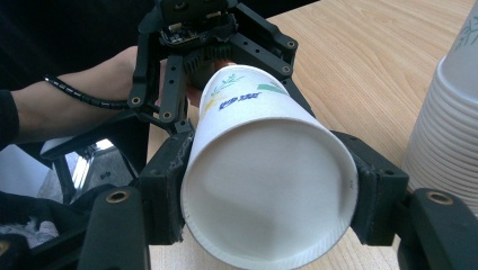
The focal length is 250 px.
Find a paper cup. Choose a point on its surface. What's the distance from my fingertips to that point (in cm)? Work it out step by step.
Where the fingertips would meet: pixel (257, 149), depth ≈ 11.2 cm
Paper cup: pixel (270, 189), depth ≈ 7.6 cm
Forward = object depth - fingertip depth = 7.6 - 11.2 = -3.6 cm
Right of the fingertips ≈ 0.1 cm
Down from the fingertips ≈ 1.0 cm
Total distance = √(forward² + right² + down²) = √((-3.6)² + 0.1² + 1.0²) = 3.7 cm
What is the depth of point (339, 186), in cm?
7.7
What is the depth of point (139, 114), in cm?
14.9
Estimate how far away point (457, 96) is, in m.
0.134
